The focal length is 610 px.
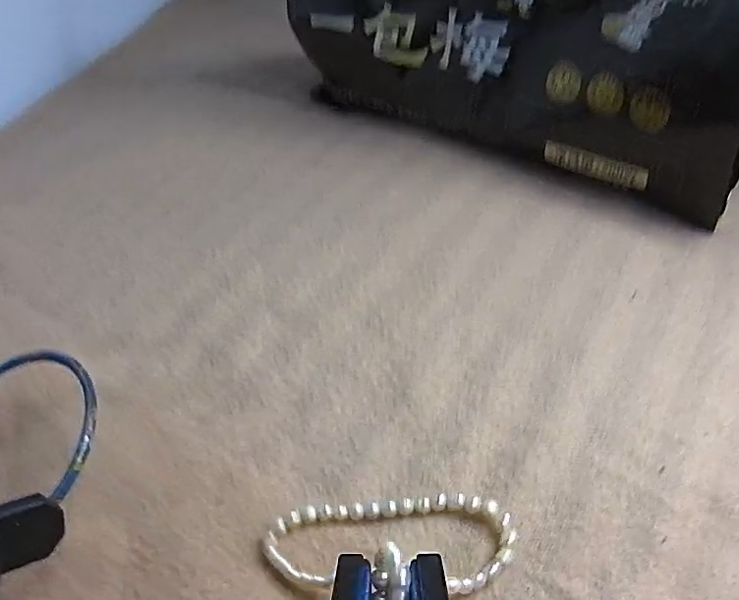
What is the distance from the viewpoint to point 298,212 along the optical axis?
0.257 meters

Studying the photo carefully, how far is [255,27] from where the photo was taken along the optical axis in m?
0.446

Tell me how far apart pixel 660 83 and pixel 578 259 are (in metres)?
0.079

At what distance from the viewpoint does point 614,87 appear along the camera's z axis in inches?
8.64

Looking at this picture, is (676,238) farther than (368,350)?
Yes

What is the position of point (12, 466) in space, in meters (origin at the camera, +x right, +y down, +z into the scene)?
(-0.127, 0.053, 0.181)

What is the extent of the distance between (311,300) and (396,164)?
3.64 inches

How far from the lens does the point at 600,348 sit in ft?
0.614

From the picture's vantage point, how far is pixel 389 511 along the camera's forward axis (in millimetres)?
155

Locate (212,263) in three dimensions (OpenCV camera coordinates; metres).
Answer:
(-0.063, -0.016, 0.240)

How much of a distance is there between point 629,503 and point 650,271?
0.324 feet

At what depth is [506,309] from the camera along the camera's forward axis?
0.669ft

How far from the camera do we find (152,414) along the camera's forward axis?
189 mm

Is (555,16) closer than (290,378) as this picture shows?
No

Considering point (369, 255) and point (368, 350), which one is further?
point (369, 255)

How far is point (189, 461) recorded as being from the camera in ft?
0.572

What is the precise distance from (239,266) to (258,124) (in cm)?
12.2
